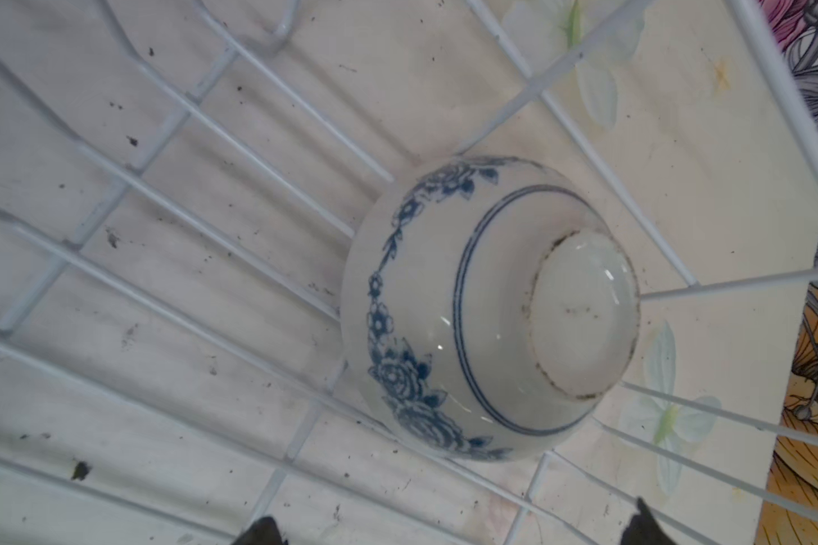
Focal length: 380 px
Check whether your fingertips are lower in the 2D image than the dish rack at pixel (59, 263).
yes
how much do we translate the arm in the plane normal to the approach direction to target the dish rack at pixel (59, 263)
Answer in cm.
12.1 to the left, 5.0 up
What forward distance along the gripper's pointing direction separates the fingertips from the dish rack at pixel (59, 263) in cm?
5.3
